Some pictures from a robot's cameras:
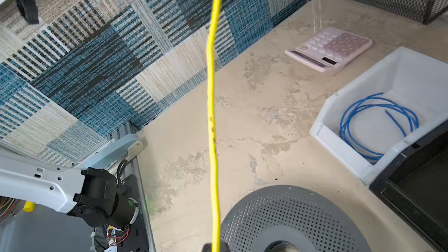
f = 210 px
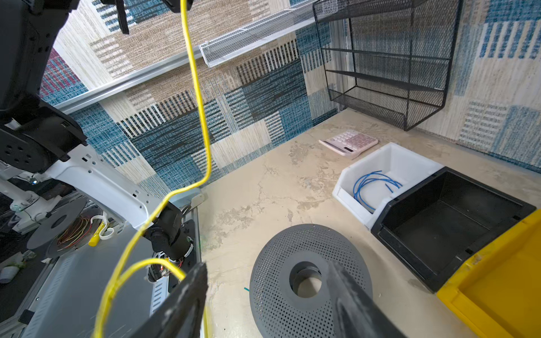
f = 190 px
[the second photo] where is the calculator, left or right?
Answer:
Right.
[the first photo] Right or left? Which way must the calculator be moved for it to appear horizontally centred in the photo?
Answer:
Left.
